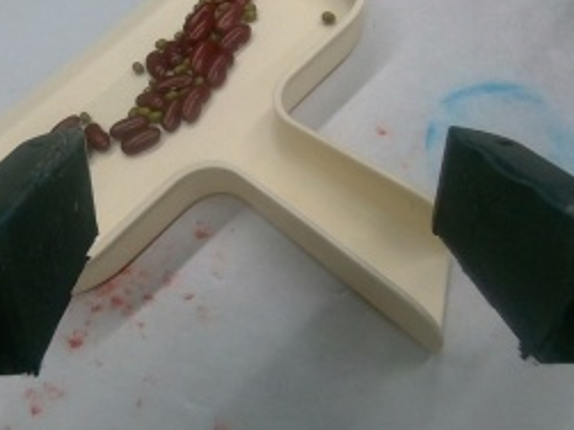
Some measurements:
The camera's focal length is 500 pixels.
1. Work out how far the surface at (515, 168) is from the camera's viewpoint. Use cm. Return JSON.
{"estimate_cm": 9.0}
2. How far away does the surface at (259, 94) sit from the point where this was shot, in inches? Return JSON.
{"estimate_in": 7.3}
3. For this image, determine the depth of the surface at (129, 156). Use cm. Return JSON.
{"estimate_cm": 18.0}
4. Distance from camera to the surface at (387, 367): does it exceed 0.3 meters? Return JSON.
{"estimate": false}
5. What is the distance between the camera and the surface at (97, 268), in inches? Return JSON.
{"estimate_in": 6.0}
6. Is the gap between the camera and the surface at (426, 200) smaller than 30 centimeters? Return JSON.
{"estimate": true}
